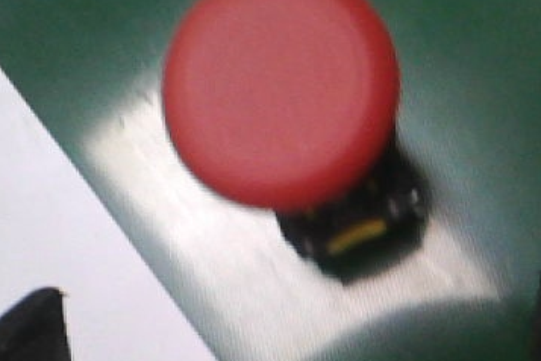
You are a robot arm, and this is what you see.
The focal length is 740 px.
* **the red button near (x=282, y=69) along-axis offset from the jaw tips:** 0.010 meters
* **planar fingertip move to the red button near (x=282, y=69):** 0.005 meters left, 0.041 meters up
